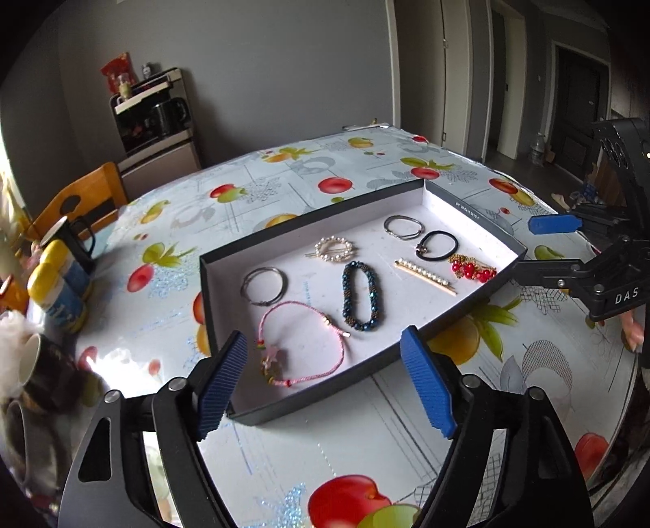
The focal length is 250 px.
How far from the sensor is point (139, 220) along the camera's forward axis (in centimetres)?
41.1

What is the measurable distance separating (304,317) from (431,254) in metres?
0.150

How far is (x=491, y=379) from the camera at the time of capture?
0.153 m

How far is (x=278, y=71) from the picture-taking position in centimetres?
103.8

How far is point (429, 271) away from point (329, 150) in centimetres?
39.1

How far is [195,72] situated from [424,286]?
4.657 ft

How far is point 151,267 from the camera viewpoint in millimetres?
297

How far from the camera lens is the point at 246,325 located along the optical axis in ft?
0.708

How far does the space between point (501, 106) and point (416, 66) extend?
5.158 feet

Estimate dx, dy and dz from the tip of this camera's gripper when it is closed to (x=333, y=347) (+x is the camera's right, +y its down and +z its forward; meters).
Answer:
(0.007, 0.028, 0.063)

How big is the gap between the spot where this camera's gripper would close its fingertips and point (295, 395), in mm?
44

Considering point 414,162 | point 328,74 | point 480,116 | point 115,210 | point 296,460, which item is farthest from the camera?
point 480,116

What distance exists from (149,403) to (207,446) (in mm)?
124

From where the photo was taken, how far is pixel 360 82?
1243mm

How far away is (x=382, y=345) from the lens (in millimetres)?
190

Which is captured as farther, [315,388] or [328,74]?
[328,74]

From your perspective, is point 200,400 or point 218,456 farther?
point 218,456

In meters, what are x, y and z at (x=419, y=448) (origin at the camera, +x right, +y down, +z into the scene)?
(0.065, 0.123, 0.130)

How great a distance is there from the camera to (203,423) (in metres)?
0.060

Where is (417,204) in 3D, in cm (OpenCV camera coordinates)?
(12.7, -8.9, 32.0)

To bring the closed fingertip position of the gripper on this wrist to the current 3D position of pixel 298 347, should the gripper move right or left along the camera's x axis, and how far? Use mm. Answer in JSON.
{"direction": "left", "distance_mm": 22}

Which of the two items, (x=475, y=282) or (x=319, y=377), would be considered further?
(x=475, y=282)

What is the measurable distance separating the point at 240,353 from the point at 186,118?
53.02 inches

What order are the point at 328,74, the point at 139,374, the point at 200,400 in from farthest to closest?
the point at 328,74, the point at 139,374, the point at 200,400

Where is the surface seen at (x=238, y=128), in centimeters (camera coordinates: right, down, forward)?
(-48.3, -77.4, 117.0)

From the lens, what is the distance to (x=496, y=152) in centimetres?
239.0

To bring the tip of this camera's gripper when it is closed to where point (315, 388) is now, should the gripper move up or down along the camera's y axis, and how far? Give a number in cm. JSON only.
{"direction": "down", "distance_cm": 3.7}
